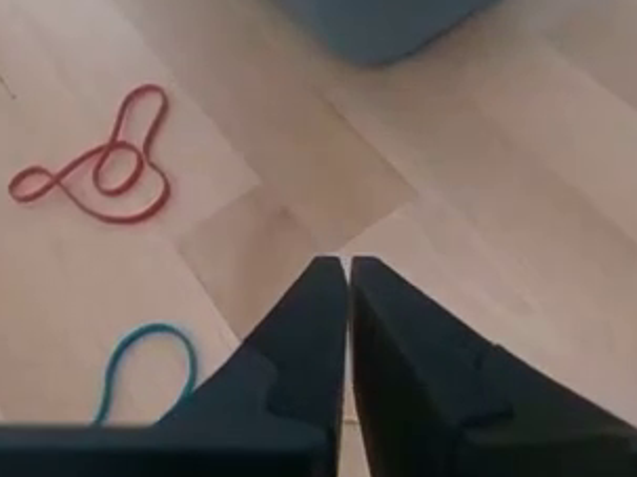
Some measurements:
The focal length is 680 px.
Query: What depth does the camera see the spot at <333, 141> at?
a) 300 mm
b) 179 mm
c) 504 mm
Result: a
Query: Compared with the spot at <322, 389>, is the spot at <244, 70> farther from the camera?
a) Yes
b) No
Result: a
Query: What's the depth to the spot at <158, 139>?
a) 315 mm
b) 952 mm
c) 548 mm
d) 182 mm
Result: a
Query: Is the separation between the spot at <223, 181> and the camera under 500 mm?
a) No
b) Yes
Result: b
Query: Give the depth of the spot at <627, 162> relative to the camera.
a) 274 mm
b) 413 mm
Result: a
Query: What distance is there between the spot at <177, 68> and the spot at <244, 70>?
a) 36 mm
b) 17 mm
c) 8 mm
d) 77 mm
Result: a
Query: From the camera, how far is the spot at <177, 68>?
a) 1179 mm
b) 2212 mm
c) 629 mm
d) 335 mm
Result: d
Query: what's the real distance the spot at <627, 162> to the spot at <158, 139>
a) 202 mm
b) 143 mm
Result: a
